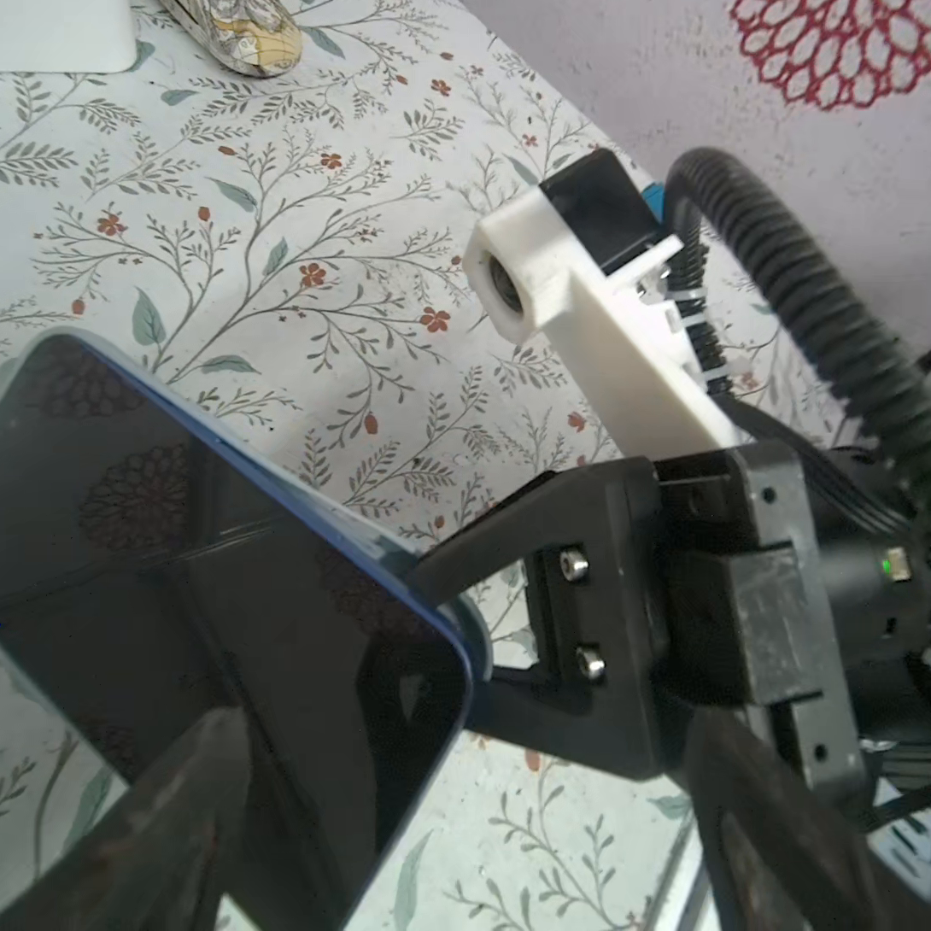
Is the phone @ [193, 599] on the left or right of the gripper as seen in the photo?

left

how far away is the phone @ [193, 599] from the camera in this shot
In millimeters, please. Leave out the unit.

134

